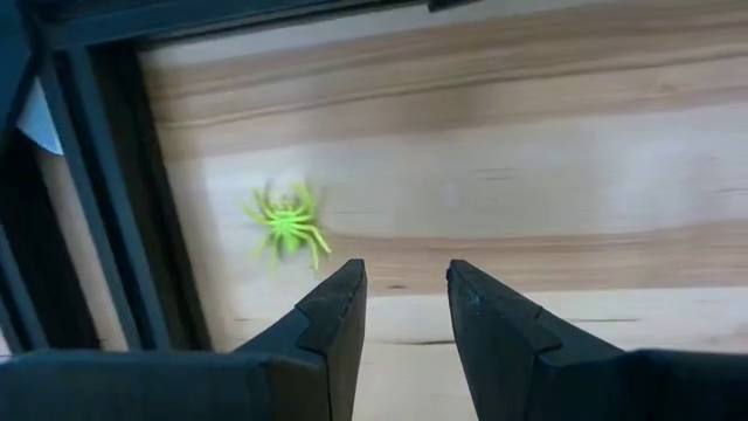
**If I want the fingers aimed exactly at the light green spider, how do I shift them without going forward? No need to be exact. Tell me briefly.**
Adjust 4 cm left and 1 cm up.

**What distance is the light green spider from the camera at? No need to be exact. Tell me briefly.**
13 cm from the camera.

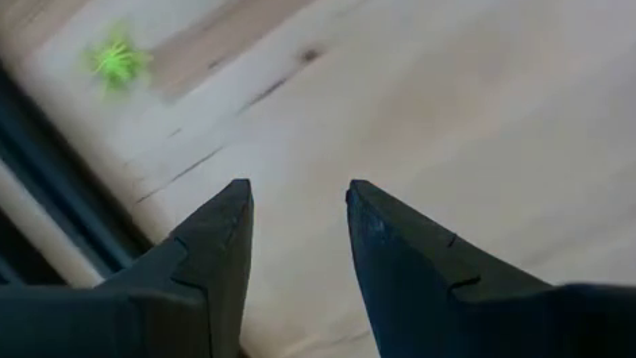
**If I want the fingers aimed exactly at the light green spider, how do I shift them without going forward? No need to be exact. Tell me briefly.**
Adjust 8 cm left and 2 cm up.

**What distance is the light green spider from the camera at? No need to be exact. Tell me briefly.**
19 cm from the camera.

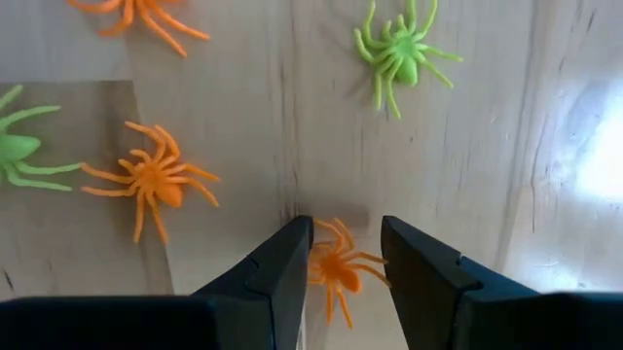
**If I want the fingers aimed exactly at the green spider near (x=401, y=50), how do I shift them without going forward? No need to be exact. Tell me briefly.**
Adjust 1 cm right and 6 cm up.

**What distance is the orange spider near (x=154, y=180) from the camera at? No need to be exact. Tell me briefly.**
9 cm from the camera.

